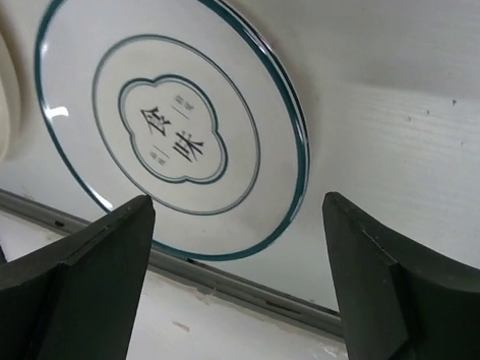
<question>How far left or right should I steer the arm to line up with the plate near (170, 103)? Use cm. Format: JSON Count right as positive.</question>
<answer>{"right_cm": -4.1}</answer>
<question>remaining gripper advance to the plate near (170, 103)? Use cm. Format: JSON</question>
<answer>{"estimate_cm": 8.6}</answer>
